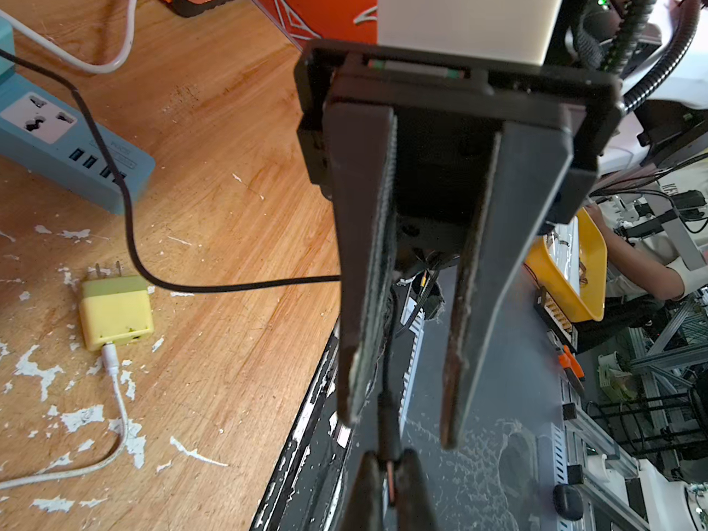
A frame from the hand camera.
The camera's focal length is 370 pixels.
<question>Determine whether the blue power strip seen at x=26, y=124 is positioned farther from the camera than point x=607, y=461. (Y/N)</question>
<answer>N</answer>
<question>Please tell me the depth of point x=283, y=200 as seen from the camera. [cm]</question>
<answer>The camera is 46.6 centimetres from point x=283, y=200.</answer>
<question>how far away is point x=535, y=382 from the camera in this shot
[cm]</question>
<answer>65.8 centimetres or so.</answer>
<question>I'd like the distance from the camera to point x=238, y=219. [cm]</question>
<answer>41.7 centimetres, roughly.</answer>
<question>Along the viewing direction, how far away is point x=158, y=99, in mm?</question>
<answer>418 millimetres from the camera.</answer>
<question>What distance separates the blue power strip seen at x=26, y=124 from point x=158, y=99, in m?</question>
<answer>That's roughly 0.138 metres.</answer>
